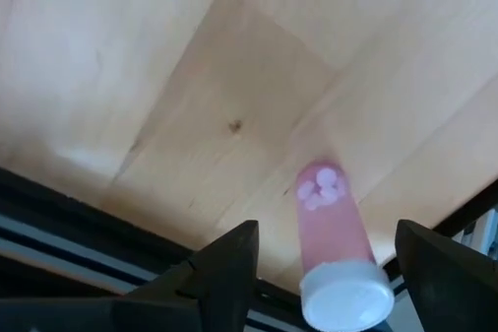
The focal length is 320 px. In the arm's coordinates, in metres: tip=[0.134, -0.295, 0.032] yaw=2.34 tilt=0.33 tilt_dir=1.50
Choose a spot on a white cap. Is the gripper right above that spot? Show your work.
White cap: at (346, 298)
Spot straight below the gripper: (322, 236)
Gap right in the picture ~ 0.001 m
Gap up in the picture ~ -0.004 m
Picture right, in the arm's axes = (cos(yaw), sin(yaw)) = (cos(2.34), sin(2.34)) = (-0.696, 0.718)
Picture up, in the arm's axes = (-sin(yaw), cos(yaw)) = (-0.718, -0.696)
Move = gap right * picture right + gap up * picture up = 0.001 * (-0.696, 0.718) + (-0.004) * (-0.718, -0.696) = (0.002, 0.004) m
Goal = tip + move = (0.134, -0.295) + (0.002, 0.004) = (0.136, -0.291) m
Length of the move = sqrt(0.002**2 + 0.004**2) = 0.004 m
Lined up (within 0.02 m)? 0.004 < 0.02, so yes
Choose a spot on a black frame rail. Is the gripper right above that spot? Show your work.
Black frame rail: at (64, 213)
Spot straight below the gripper: (322, 236)
Gap right in the picture ~ -0.100 m
Gap up in the picture ~ -0.010 m (measured parallel to the ground, though from here the point appears above the landing spot)
Picture right, in the arm's axes = (cos(yaw), sin(yaw)) = (cos(2.34), sin(2.34)) = (-0.696, 0.718)
Picture up, in the arm's axes = (-sin(yaw), cos(yaw)) = (-0.718, -0.696)
Move = gap right * picture right + gap up * picture up = -0.100 * (-0.696, 0.718) + (-0.010) * (-0.718, -0.696) = (0.077, -0.065) m
Goal = tip + move = (0.134, -0.295) + (0.077, -0.065) = (0.211, -0.360) m
Length of the move = sqrt(0.077**2 + (-0.065)**2) = 0.101 m
Lined up (within 0.02 m)? 0.101 >= 0.02, so no
